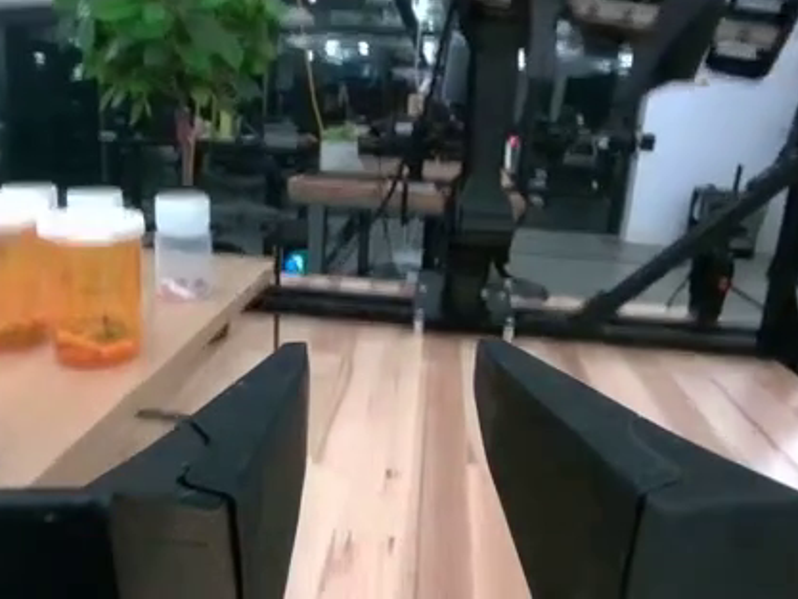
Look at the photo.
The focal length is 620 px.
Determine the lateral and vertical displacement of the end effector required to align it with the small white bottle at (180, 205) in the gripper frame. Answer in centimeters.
left by 10.3 cm / down by 4.1 cm
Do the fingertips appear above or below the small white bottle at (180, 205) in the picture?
below
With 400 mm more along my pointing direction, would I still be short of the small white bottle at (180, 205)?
no
